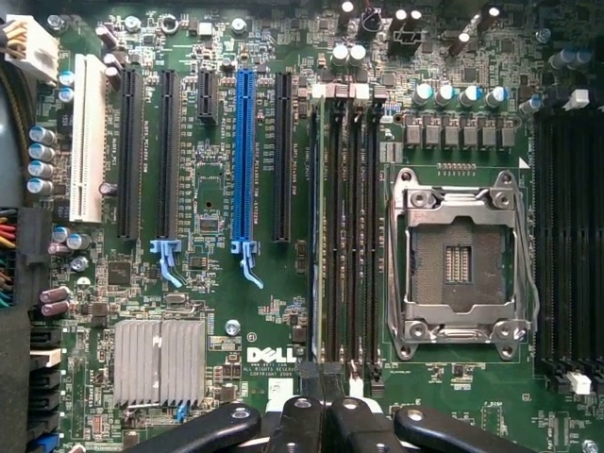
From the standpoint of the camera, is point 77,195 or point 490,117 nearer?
point 77,195

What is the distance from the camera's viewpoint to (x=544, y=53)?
21.1cm

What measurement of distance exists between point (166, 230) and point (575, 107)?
22.5 centimetres

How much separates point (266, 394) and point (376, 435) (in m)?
0.13

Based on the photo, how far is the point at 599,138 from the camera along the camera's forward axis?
0.677ft

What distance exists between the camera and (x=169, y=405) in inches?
7.63

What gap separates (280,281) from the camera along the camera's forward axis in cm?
20.3

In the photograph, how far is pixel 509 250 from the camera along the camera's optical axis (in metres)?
0.20

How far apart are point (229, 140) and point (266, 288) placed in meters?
0.08

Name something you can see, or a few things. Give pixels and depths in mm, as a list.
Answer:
- heatsink (159,360): 193 mm
- motherboard (218,312): 202 mm
- white DELL logo (266,355): 201 mm

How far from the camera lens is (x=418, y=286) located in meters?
0.20

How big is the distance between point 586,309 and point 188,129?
24.1cm

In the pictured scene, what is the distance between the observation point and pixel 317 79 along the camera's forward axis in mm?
207

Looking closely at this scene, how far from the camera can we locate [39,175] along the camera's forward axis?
0.19 meters

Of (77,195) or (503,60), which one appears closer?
(77,195)

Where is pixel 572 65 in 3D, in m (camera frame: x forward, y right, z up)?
(0.207, 0.153, 0.093)

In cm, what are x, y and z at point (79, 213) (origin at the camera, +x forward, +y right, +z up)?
(18.9, -11.3, 0.9)
